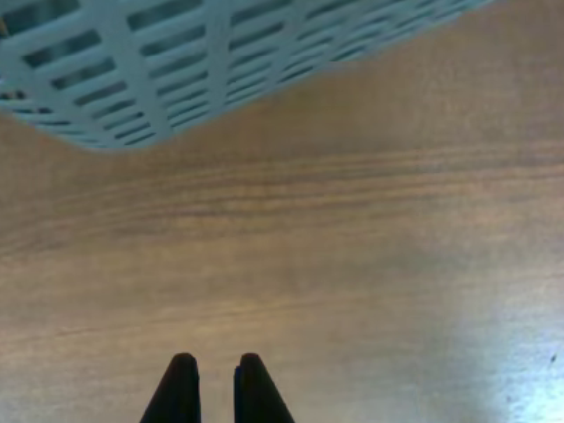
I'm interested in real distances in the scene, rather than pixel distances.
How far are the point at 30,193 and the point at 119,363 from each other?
14.1cm

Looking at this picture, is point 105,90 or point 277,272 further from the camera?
point 277,272

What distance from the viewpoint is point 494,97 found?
362 millimetres

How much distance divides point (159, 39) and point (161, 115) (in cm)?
8.7

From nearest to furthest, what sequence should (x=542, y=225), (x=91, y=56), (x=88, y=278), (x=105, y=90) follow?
(x=91, y=56)
(x=105, y=90)
(x=88, y=278)
(x=542, y=225)

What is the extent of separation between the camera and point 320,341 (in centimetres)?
32.3

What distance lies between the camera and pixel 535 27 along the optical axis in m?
0.37

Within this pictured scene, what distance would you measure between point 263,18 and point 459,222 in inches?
9.01

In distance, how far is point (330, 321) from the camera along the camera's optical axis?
325 mm

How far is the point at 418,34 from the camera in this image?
36.3cm

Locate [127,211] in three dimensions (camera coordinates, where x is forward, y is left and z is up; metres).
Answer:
(0.323, 0.113, 0.000)

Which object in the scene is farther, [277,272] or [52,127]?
[277,272]

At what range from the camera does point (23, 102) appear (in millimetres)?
168

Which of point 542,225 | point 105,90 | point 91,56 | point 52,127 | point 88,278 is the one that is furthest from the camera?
point 542,225

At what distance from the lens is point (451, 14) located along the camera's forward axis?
1.094 feet

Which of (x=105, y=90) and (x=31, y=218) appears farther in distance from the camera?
(x=31, y=218)

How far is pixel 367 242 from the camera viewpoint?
336mm

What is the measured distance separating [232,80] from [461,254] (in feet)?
0.69

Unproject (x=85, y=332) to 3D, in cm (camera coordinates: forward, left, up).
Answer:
(30.7, 13.9, -8.6)

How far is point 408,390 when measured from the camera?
1.061ft

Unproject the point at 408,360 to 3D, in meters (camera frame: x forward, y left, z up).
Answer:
(0.326, -0.088, -0.105)

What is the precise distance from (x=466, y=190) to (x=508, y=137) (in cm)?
5.3

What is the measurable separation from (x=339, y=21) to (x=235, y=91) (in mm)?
72
